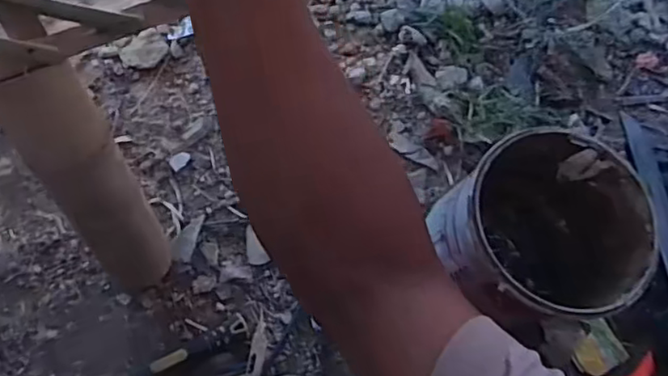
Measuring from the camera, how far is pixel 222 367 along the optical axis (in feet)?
2.342

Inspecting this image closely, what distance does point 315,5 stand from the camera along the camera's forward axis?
852 mm

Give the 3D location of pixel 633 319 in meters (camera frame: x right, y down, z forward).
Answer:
(0.352, 0.157, 0.791)

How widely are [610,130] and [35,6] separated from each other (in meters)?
0.741

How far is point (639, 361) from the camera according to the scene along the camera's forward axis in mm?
783

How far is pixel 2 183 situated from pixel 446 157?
567 millimetres

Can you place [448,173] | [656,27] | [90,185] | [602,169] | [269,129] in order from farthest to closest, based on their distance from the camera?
[656,27], [448,173], [602,169], [90,185], [269,129]

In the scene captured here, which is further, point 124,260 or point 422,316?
point 124,260

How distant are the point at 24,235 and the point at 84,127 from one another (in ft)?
0.904

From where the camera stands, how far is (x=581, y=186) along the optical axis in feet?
2.519

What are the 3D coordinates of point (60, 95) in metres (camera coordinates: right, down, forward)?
(-0.231, -0.078, 0.491)

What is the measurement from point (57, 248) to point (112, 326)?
118 millimetres

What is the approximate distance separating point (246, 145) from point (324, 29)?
1.830ft

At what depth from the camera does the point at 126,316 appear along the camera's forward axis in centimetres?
70.6

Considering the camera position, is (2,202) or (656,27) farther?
(656,27)

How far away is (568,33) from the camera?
888mm

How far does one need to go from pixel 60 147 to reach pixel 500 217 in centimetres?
52.7

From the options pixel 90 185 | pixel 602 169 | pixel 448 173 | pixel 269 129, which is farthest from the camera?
pixel 448 173

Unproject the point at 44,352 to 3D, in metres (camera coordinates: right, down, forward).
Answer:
(-0.339, 0.191, 0.688)

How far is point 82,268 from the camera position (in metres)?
0.714

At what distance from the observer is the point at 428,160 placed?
0.809 meters

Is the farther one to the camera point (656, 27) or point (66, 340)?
point (656, 27)

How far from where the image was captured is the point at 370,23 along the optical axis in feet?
2.811
